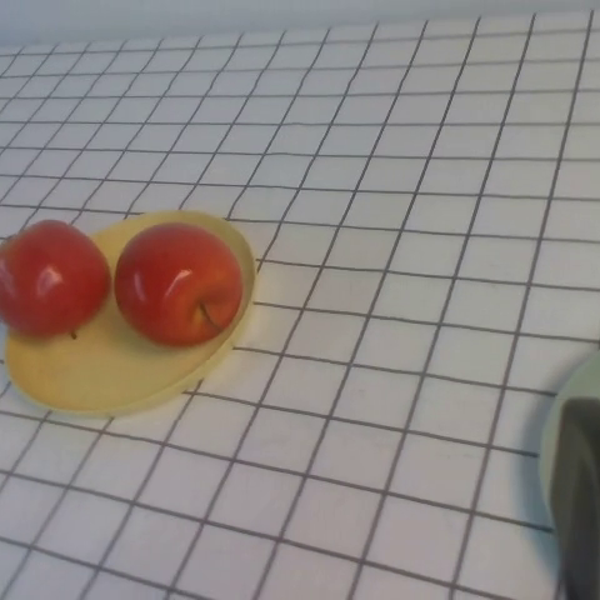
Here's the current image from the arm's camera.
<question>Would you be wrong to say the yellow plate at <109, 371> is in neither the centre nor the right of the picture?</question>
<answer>No</answer>
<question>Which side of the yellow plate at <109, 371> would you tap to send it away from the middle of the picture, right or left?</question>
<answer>Right</answer>
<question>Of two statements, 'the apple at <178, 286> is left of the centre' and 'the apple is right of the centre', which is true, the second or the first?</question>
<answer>The first</answer>
